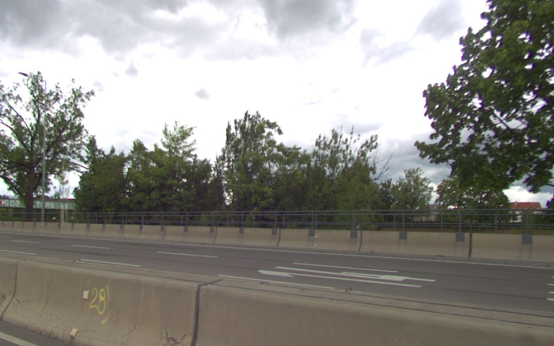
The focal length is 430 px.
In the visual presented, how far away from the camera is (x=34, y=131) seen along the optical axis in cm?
4379

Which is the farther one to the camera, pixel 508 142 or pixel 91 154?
pixel 91 154

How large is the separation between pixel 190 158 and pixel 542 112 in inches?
821

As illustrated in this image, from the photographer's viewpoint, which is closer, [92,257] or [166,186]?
[92,257]

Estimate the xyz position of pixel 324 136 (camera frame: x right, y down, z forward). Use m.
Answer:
(2.77, -2.12, 27.51)

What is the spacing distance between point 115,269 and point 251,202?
13.9 metres

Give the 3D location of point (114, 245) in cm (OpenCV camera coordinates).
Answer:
(-773, 335, 1973)

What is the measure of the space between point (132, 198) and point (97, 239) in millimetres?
9429

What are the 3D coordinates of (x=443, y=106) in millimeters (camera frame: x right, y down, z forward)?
(6135, -2372, 17562)

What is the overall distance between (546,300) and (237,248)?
1231 cm

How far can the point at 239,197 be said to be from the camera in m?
25.7

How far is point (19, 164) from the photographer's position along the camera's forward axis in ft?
139

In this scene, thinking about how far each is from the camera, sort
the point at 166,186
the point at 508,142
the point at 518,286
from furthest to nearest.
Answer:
the point at 166,186 → the point at 508,142 → the point at 518,286

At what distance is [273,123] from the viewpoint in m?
24.3

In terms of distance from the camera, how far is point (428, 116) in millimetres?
18183

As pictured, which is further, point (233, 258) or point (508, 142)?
point (508, 142)

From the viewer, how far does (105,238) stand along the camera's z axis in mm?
24079

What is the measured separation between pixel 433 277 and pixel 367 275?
4.68 feet

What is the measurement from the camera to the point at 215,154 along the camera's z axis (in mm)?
27898

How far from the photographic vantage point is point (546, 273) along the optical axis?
37.3 ft

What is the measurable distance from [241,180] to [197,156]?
23.5ft

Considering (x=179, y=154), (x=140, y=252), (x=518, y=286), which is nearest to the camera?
(x=518, y=286)

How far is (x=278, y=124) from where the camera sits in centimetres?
2460
